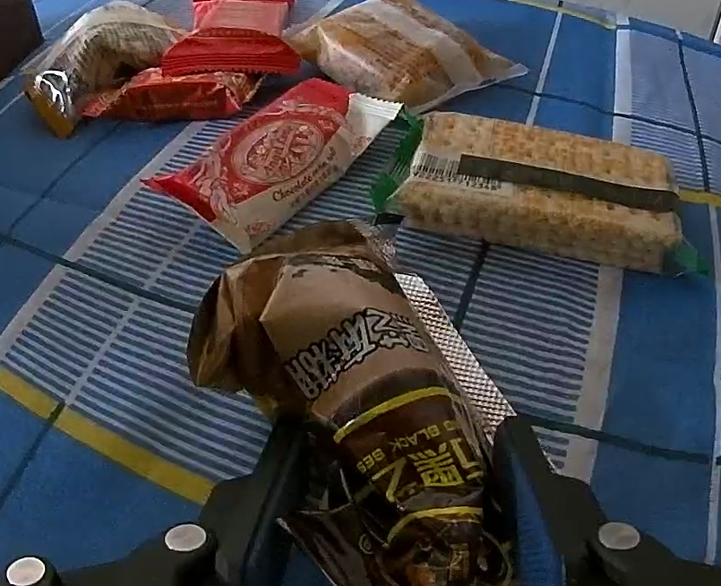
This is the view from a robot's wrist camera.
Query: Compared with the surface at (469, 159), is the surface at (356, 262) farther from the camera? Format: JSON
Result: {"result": false}
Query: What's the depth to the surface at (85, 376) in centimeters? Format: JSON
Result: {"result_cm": 14.4}
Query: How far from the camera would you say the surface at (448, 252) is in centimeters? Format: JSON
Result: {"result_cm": 16.7}
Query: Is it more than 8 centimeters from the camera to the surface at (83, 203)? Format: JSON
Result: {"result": true}
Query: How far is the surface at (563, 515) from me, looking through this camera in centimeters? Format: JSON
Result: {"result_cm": 7.8}
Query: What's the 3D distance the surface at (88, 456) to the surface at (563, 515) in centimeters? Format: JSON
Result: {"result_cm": 11.6}
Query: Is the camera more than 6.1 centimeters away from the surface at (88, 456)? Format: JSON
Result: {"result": true}
